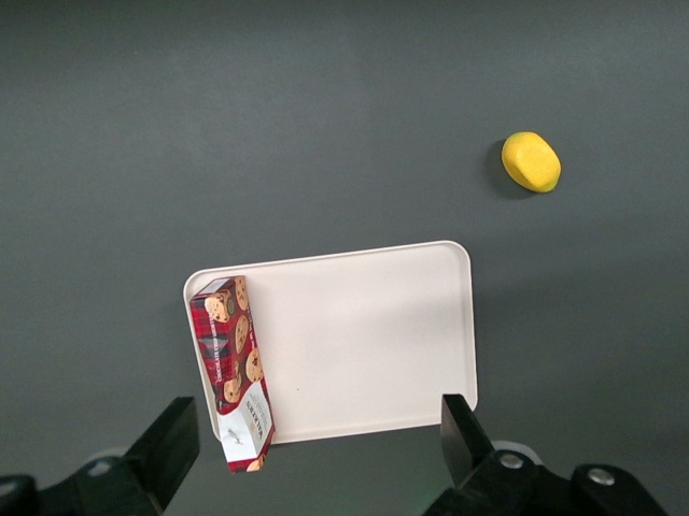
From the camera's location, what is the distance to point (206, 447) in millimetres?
608

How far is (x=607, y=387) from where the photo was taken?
0.592m

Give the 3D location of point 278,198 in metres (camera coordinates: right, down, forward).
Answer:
(-0.088, -0.083, 0.533)

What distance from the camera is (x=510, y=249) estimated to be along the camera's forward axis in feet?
1.799

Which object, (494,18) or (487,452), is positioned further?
(494,18)

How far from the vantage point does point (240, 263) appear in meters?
0.552

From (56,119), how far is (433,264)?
1.652 feet

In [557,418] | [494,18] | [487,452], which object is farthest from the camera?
[557,418]

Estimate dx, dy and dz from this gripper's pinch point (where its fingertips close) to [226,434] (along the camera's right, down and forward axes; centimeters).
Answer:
(-12.9, 14.8, 32.3)

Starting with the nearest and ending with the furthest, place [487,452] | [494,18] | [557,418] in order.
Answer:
[487,452]
[494,18]
[557,418]

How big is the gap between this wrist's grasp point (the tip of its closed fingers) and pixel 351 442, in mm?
497

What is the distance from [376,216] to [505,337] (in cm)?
24.6

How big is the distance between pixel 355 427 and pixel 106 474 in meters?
0.541

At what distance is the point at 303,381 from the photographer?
0.585 m

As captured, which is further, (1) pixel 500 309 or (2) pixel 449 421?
(1) pixel 500 309

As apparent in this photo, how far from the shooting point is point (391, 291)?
0.556 metres

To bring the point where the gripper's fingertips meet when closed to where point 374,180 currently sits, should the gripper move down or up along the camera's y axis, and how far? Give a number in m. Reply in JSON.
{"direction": "up", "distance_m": 0.158}

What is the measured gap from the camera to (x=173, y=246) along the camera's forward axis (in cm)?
54.4

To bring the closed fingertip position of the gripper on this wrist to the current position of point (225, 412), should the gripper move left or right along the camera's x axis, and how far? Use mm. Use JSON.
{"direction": "left", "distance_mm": 128}

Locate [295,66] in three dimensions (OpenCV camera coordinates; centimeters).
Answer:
(-6.2, -23.7, 49.9)

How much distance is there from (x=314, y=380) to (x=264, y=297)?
0.139m

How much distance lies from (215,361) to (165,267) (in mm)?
165

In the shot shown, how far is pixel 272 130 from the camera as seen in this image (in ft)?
1.687

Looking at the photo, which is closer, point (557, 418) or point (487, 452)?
point (487, 452)

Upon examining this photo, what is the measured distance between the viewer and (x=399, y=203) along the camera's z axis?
1.762ft

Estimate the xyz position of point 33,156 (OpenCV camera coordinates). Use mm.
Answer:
(-391, -134, 517)

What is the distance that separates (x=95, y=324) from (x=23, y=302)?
96 millimetres
